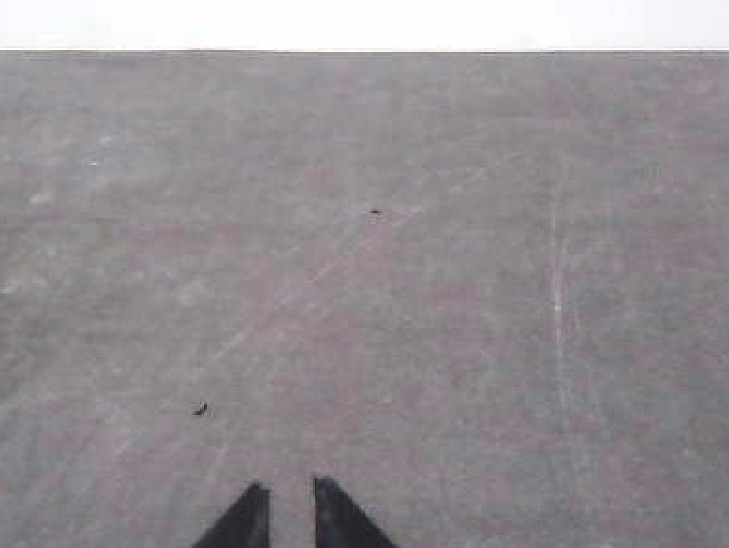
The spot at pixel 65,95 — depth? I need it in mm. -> Approximately 591mm.
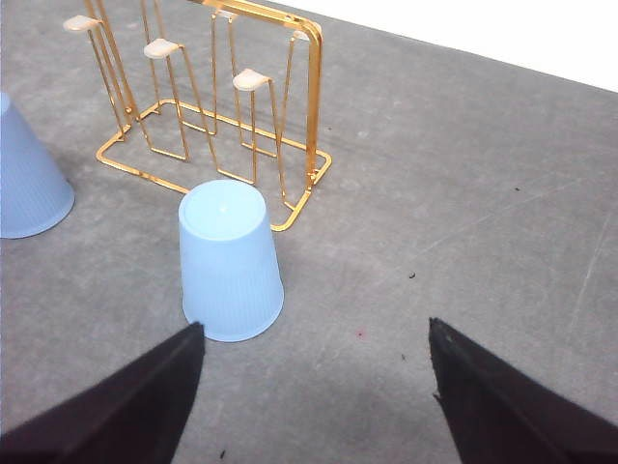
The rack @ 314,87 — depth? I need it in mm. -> Approximately 363mm.
